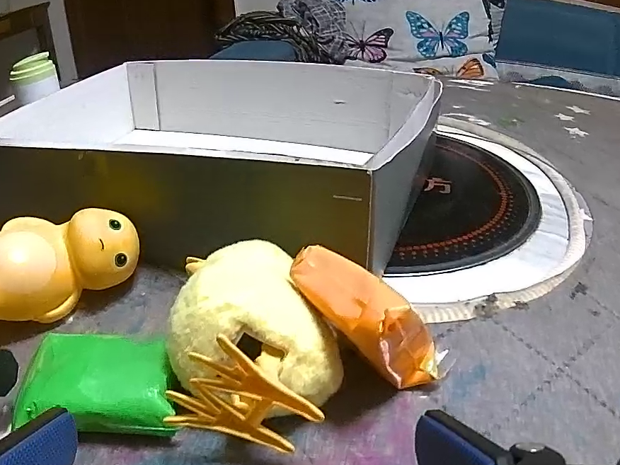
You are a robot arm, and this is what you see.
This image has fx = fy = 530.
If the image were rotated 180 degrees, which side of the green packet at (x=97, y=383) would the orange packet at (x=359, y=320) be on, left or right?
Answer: left
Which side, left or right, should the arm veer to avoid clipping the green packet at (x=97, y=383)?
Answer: right
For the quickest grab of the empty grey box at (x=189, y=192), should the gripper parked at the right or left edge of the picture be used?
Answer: left
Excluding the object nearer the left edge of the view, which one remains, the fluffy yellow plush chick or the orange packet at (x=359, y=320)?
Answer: the orange packet
